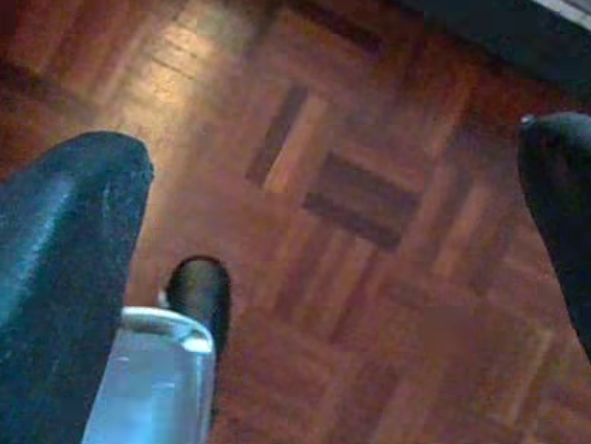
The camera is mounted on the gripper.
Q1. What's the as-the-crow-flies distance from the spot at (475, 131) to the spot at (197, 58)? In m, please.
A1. Straight line: 0.335 m.

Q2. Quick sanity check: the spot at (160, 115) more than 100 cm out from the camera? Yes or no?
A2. No.

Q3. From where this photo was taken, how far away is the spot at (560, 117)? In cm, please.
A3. Estimated at 9.1 cm.

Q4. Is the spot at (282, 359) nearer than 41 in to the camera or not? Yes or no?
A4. Yes.

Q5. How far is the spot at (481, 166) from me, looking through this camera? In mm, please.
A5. Roughly 674 mm.

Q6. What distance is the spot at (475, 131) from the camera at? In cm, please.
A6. Around 66.8 cm.

